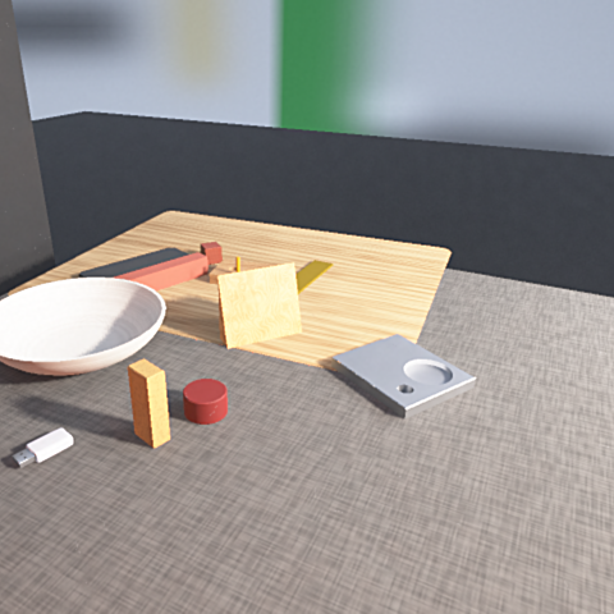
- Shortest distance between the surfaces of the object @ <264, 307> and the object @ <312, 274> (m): 0.068 meters
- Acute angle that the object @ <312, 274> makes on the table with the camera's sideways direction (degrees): 65°
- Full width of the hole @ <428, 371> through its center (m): 0.042 meters
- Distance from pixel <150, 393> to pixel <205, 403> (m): 0.054 meters
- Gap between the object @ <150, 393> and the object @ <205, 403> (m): 0.025 meters
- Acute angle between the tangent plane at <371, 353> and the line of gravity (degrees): 90°
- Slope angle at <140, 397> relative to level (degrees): 90°
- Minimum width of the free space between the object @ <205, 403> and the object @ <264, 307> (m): 0.085 meters
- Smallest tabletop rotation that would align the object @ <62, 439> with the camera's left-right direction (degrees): 51°
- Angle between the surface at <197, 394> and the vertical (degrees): 89°
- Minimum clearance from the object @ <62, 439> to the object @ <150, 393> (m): 0.046 meters
